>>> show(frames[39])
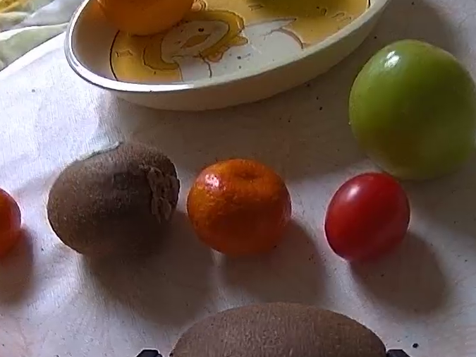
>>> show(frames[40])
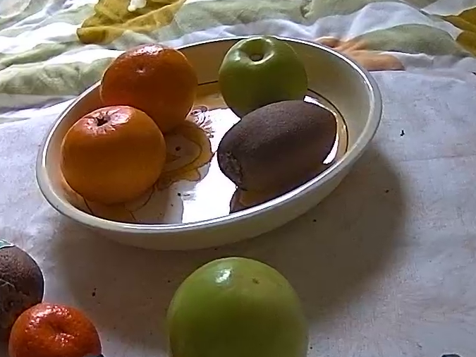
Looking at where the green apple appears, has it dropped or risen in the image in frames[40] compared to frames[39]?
dropped

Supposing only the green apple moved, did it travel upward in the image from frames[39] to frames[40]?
no

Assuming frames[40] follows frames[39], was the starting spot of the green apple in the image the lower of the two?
no

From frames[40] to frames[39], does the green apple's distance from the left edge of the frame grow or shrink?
grow

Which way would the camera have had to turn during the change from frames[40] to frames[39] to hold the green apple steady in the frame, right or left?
right

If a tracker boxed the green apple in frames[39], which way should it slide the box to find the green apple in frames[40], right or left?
left

